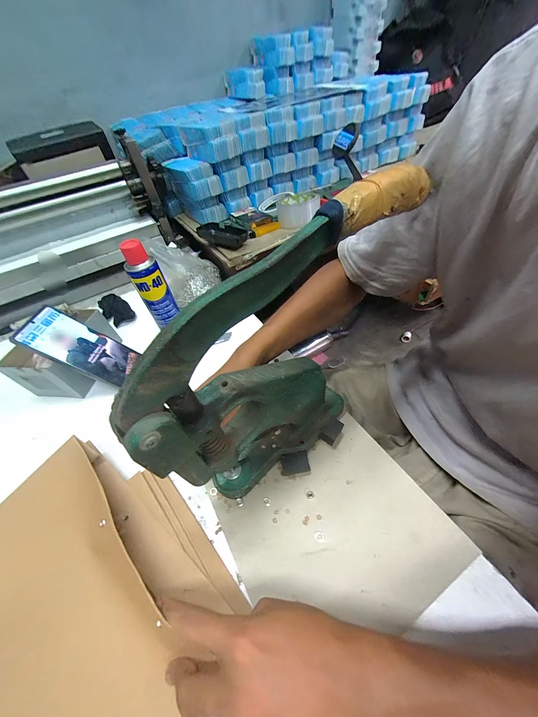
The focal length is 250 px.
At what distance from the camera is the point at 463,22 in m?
0.93

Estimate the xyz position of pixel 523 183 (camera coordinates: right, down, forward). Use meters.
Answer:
(0.198, -0.137, 0.200)

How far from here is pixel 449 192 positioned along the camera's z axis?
239mm

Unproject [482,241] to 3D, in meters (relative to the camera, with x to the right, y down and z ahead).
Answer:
(0.203, -0.112, 0.244)

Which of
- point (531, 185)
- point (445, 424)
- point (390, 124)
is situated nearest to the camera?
point (531, 185)

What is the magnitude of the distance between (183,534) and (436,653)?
232 mm

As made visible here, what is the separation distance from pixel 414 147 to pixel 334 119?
1.200ft

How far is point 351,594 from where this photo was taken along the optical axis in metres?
0.24

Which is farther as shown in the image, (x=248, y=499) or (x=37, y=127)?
(x=37, y=127)

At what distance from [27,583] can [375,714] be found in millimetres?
317

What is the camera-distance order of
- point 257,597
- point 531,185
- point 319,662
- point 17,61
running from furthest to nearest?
point 17,61 → point 257,597 → point 531,185 → point 319,662

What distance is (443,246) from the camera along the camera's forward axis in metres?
0.28

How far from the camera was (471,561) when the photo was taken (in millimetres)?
244

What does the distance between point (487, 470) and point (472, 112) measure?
1.321 ft

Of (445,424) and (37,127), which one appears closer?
(445,424)

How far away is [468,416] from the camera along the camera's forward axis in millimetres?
378

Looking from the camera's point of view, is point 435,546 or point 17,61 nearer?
point 435,546

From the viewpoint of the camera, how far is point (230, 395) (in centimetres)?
19.7

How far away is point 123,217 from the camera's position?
59.4 cm

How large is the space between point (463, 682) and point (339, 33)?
1527 mm

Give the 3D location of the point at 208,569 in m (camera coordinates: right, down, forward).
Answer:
(-0.062, 0.214, 0.258)

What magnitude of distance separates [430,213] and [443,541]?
0.34 meters

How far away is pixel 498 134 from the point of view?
0.20 meters
